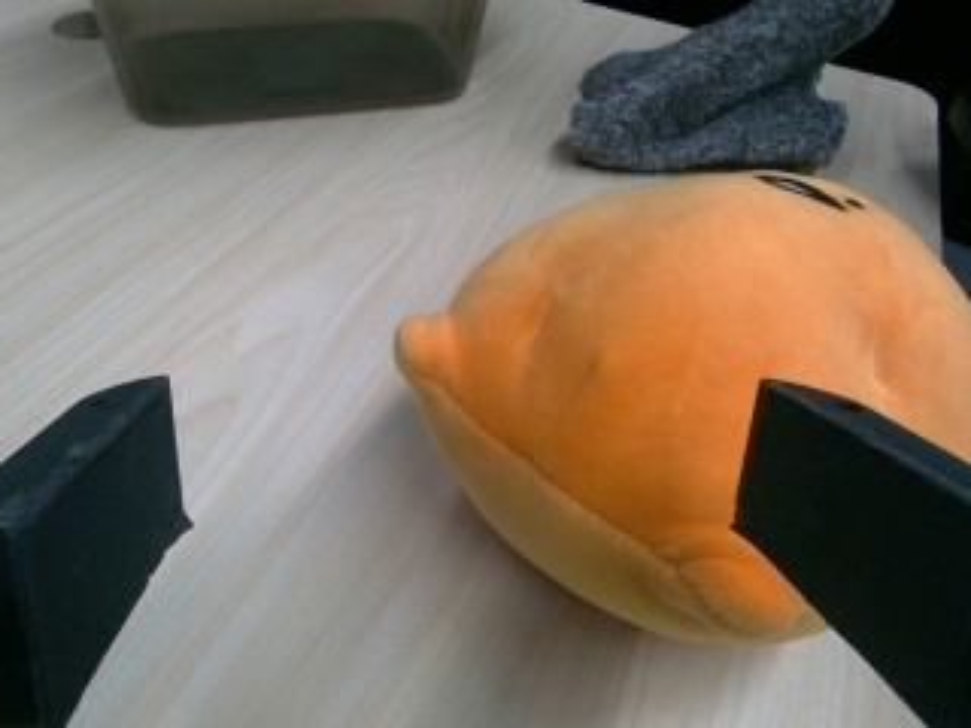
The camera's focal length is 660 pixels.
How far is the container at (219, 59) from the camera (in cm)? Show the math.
Actual size: about 19.1 cm
Edge pixels: (113, 62), (471, 62)
Size in the image = 471 - 113 = 358 px
Distance from the camera = focal length * actual size / size in the image = 660 * 19.1 / 358 = 35.2 cm
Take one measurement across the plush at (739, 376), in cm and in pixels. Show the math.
Actual size: about 12.4 cm
Edge pixels: (516, 549), (917, 239)
Size in the image = sqrt((917 - 516)^2 + (549 - 239)^2) = 507 px
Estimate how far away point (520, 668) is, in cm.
18.1
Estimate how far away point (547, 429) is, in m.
0.144
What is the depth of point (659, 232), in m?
0.153
